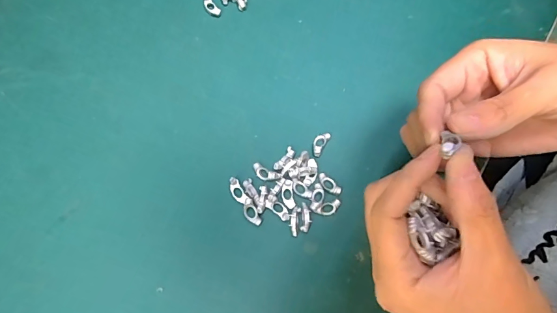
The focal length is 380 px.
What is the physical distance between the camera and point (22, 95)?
1.047 ft

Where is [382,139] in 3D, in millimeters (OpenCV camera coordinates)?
(81, -13, 290)

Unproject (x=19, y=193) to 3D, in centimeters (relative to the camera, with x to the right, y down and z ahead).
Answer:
(-19.6, 2.8, 29.2)

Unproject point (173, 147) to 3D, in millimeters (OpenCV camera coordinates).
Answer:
(-82, -7, 299)

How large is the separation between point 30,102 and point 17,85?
21 millimetres

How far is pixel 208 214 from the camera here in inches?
11.05

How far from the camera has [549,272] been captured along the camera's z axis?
0.238m

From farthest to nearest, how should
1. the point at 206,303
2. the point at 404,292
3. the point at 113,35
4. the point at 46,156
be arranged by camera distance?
1. the point at 113,35
2. the point at 46,156
3. the point at 206,303
4. the point at 404,292

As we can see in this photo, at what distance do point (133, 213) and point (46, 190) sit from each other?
71 mm

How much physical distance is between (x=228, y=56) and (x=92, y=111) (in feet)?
0.397

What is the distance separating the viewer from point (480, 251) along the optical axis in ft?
0.524

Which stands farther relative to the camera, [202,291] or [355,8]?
[355,8]

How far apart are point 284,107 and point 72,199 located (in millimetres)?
177

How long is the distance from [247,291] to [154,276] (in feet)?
0.221

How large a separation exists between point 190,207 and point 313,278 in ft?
0.340

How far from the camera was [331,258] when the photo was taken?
0.268m

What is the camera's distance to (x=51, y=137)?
0.306 m

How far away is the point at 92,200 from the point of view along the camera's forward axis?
0.288 m

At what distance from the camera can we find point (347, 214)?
275mm

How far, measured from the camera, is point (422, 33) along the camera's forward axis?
32.5 centimetres

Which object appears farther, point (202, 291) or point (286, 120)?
point (286, 120)

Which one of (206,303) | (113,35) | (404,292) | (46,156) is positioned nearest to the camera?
(404,292)
